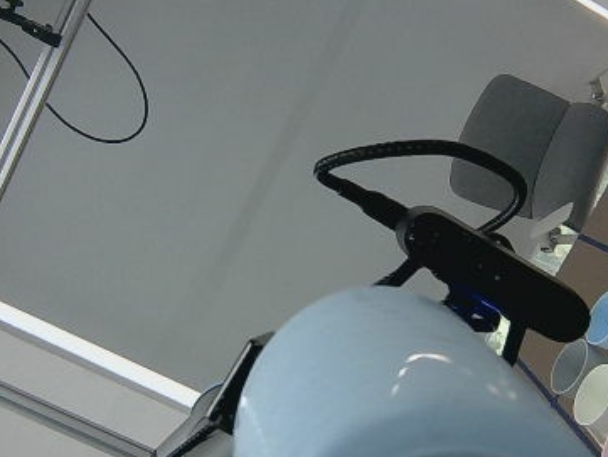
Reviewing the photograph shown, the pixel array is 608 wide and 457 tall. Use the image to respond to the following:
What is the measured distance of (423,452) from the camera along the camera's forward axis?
10.7 centimetres

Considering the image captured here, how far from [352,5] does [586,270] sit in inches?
51.63

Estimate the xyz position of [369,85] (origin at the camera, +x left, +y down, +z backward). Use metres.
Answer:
(-0.196, -0.424, -2.331)

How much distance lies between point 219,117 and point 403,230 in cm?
206.1

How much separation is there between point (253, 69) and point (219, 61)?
0.101 meters

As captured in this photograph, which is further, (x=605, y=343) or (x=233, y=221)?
(x=233, y=221)

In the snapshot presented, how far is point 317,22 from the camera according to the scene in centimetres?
231.1

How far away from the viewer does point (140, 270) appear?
2.421 metres

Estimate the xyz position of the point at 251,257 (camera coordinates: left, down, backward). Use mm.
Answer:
(159, 88, -2410)

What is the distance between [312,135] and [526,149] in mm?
632

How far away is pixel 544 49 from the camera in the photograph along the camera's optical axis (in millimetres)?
2312

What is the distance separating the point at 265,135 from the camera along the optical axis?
2355 millimetres

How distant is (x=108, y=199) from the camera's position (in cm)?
239.3

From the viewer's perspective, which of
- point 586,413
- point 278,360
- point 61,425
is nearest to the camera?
point 278,360

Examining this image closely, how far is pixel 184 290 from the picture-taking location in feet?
7.965

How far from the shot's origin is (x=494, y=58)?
2316 millimetres

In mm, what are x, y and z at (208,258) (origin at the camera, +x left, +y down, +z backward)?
(292, 93, -2410)

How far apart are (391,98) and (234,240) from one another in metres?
0.636

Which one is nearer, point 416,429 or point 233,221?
point 416,429

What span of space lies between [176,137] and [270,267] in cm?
47.9

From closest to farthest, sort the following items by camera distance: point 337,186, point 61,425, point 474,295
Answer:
point 474,295 < point 337,186 < point 61,425

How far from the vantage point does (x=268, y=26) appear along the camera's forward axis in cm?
231.5
